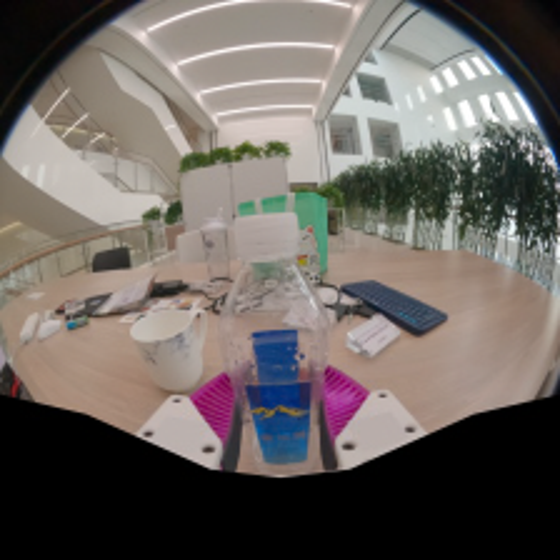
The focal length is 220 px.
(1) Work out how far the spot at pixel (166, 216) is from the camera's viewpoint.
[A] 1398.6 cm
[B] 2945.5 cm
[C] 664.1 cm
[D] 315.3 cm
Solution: [D]
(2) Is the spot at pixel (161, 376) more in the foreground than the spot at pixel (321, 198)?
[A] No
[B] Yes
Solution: [B]
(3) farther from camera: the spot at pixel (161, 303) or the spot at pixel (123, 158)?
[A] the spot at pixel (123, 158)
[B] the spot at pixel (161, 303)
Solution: [A]
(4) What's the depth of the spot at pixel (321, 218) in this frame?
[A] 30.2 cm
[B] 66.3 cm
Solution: [B]
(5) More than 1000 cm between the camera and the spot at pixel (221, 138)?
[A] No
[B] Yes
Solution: [A]
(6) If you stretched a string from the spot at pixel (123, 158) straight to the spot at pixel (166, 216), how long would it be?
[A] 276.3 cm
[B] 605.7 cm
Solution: [A]
